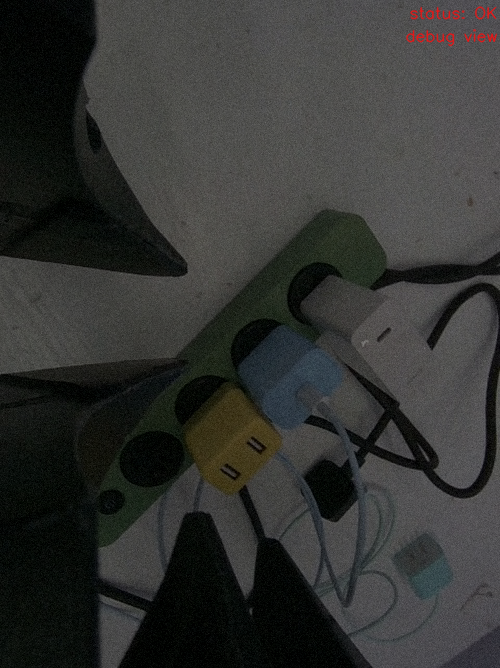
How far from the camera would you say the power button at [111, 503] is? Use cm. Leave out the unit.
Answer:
23.3
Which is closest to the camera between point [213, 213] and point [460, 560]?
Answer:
point [213, 213]
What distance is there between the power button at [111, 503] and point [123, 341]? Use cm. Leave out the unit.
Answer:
9.3
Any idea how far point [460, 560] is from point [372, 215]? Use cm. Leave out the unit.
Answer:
38.7
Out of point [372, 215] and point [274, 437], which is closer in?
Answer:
point [274, 437]
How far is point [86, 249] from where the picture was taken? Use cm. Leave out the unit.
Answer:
9.7
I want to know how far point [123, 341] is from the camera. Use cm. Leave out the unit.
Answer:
23.3
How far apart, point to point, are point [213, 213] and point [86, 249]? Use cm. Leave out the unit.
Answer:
14.0
